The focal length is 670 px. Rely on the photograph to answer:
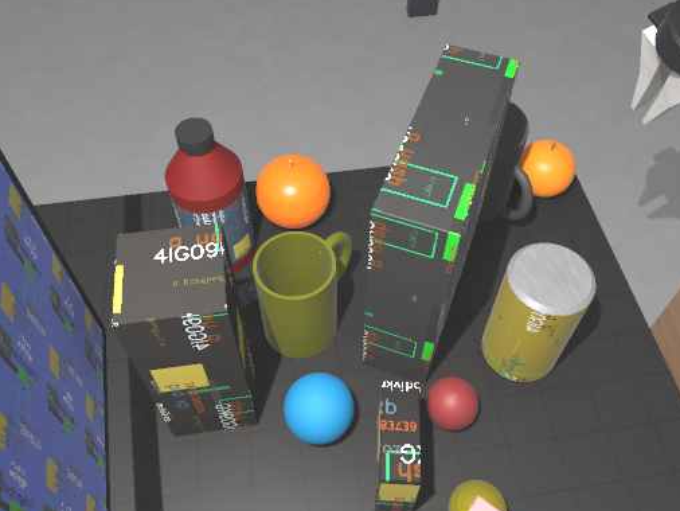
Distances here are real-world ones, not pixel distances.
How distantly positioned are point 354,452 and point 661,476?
247 mm

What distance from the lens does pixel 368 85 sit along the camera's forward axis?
6.151ft

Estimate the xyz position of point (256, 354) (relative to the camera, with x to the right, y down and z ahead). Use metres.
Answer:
(-0.075, 0.089, 0.597)

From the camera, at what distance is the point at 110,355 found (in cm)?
59.7

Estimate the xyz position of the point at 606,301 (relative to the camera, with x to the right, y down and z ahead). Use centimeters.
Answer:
(25.2, 4.4, 62.8)

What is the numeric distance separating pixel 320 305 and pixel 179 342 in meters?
0.139

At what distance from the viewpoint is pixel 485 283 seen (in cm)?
64.1

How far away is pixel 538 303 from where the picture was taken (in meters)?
0.485

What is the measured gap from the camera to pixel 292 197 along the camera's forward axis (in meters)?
0.628

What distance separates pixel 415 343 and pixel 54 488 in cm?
28.5

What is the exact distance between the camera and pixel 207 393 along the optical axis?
1.626 feet

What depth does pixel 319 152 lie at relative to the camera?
67.86 inches

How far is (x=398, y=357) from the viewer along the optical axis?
0.556m

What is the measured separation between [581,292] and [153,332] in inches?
11.97

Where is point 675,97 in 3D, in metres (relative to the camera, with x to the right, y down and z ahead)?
(0.290, -0.136, 0.573)

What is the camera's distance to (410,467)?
45.1 cm
